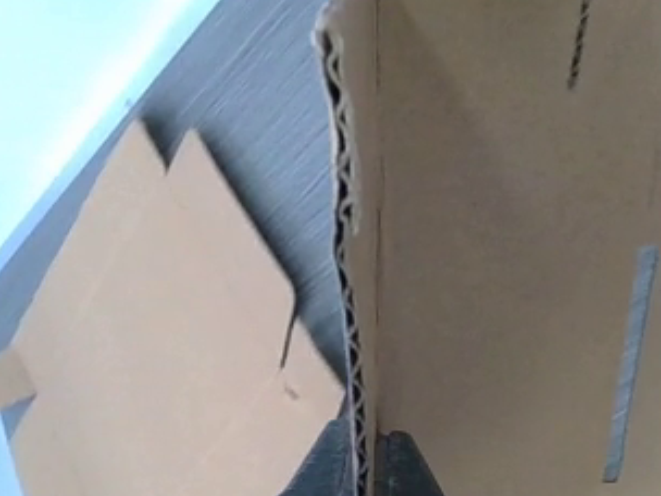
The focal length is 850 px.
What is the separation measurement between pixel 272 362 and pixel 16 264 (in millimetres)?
363

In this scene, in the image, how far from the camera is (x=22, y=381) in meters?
0.75

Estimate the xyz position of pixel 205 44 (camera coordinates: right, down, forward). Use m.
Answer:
(-0.085, -0.138, 0.612)

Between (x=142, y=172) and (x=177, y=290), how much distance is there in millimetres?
96

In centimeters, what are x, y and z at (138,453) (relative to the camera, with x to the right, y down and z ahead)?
(-14.5, 15.5, 63.7)

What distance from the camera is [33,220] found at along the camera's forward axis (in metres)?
0.78

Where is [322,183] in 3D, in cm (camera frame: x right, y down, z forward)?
(-0.4, -3.8, 52.9)

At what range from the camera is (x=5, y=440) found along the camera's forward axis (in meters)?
0.84

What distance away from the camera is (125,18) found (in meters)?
0.65

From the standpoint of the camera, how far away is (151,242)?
637mm

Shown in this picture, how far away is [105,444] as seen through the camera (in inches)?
26.24

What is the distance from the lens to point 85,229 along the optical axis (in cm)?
69.7

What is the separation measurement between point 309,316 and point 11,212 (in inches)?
15.24

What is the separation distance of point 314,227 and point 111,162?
220 mm

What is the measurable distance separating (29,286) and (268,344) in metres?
0.33

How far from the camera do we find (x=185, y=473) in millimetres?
598

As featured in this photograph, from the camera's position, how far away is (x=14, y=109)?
0.69 meters

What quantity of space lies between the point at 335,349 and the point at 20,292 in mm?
399
